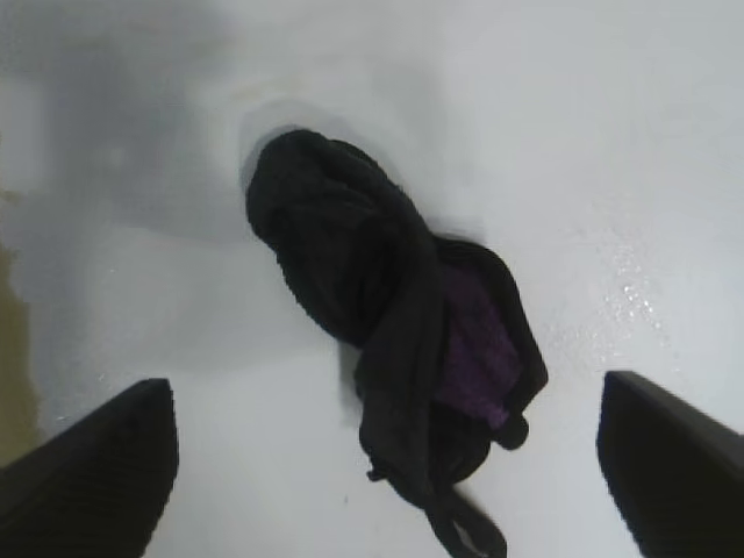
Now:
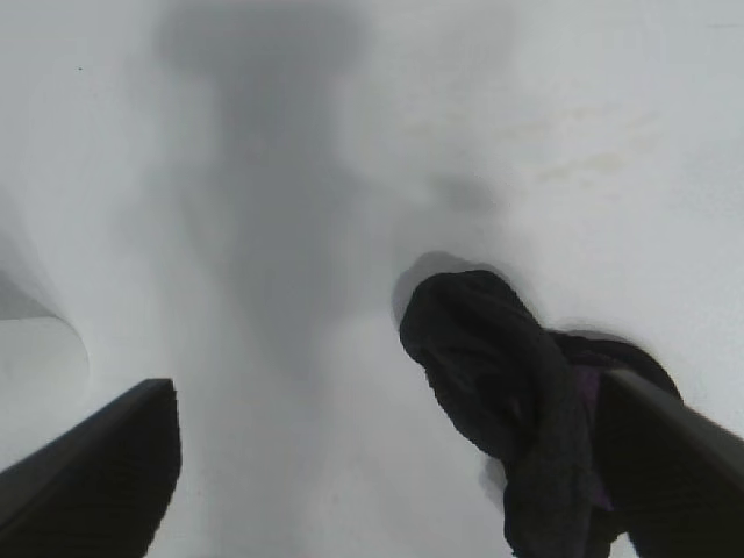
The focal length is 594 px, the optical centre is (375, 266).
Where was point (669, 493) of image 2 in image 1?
on the gripper
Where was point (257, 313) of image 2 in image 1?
out of view
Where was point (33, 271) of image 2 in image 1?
out of view
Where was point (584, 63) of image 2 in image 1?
out of view
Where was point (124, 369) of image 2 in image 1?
out of view
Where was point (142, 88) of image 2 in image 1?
out of view
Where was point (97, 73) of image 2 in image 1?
out of view
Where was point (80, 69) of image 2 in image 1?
out of view
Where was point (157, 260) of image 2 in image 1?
out of view
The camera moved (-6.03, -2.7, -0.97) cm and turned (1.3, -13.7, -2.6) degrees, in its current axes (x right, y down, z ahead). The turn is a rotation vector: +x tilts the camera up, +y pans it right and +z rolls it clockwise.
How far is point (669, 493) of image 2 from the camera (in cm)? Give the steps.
In image 1: it moves with the camera, so can't triangulate
Estimated depth: about 9.6 cm
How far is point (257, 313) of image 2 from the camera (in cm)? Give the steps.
In image 1: out of view, so can't triangulate
Estimated depth: about 26.6 cm
